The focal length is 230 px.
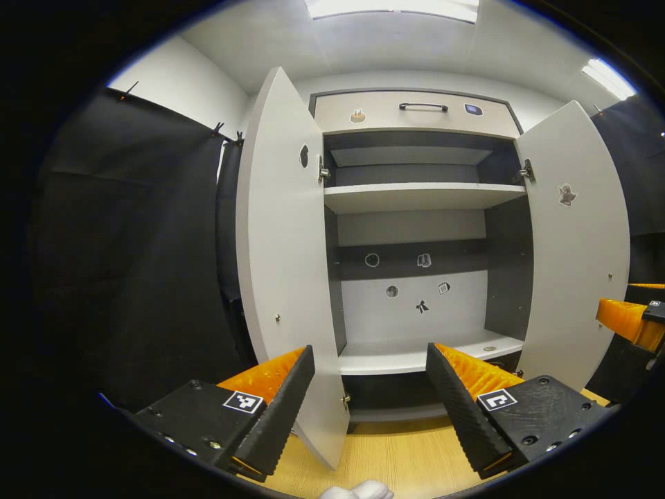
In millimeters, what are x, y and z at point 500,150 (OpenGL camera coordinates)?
(421, 304, -401)

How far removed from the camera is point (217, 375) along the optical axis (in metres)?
0.695

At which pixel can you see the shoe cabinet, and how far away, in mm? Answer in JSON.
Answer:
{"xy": [417, 197], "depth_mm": 450}

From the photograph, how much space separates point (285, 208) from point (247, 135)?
10.7 cm

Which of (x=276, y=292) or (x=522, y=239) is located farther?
(x=522, y=239)

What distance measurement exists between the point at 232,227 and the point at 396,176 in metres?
0.710

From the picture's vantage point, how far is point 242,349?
889 millimetres

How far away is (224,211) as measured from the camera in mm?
901

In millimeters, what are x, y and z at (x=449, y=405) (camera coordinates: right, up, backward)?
(55, -92, -75)

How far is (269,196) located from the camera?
0.214 m

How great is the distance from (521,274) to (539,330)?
6.81 inches

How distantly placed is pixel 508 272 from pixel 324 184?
0.543 meters

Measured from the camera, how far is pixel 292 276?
0.263 metres

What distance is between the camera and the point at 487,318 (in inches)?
22.85

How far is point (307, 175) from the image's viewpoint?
33.3 cm

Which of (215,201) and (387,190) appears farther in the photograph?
(215,201)

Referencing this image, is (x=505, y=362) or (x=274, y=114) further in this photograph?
(x=505, y=362)

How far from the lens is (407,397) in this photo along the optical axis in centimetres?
49.0
